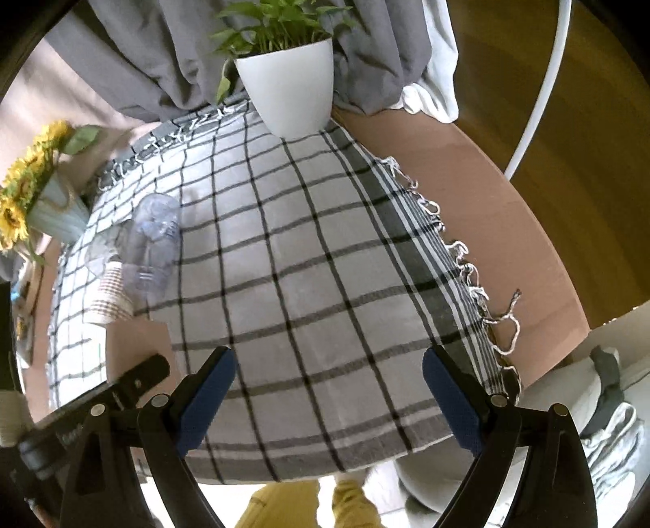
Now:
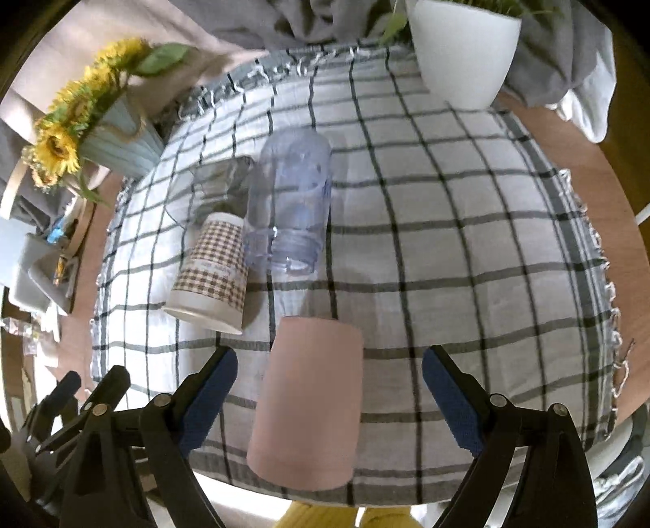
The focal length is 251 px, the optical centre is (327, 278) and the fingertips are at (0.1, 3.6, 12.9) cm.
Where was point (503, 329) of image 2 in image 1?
[307, 310]
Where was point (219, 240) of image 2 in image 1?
[110, 279]
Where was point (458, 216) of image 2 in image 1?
[267, 230]
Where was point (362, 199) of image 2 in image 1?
[202, 236]
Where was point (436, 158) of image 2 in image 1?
[258, 189]
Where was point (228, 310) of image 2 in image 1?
[117, 324]
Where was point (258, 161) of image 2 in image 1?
[132, 223]
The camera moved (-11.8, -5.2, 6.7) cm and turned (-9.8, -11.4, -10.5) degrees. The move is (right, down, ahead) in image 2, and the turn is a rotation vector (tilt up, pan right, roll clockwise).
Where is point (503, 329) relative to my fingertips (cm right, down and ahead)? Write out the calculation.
In image 1: (307, 310)
Lens distortion: too large to triangulate
Depth: about 16.6 cm
Right of the camera: about 14.5 cm
Down from the camera: about 4.2 cm
From the fingertips = (right, down, depth) - fingertips = (14.5, 4.2, 16.6) - (0.1, 3.6, 12.9) = (14.4, 0.6, 3.7) cm
Between the fingers? no
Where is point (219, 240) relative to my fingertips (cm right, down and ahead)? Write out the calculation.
In image 1: (110, 279)
Lens distortion: too large to triangulate
Depth: about 19.1 cm
Right of the camera: about -8.9 cm
Down from the camera: about -3.1 cm
From the fingertips = (right, down, depth) - fingertips = (-8.9, -3.1, 19.1) - (0.1, 3.6, 12.9) = (-9.0, -6.7, 6.2) cm
Between the fingers? no
